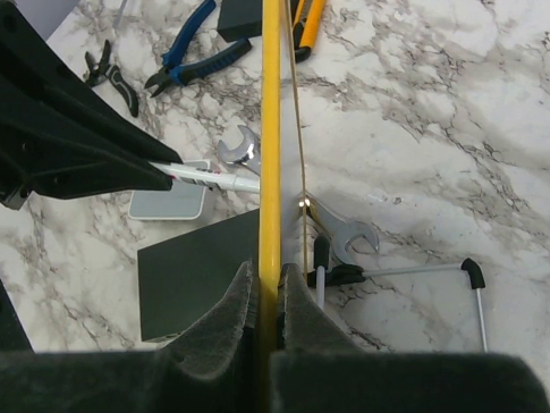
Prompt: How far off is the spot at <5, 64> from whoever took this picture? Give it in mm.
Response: roughly 232 mm

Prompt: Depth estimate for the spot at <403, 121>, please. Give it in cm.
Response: roughly 43.3 cm

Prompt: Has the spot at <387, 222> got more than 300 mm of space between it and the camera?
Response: yes

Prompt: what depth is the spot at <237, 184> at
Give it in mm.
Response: roughly 256 mm

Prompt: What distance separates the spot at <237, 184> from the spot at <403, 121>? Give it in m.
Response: roughly 0.240 m

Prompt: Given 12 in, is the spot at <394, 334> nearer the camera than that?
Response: no

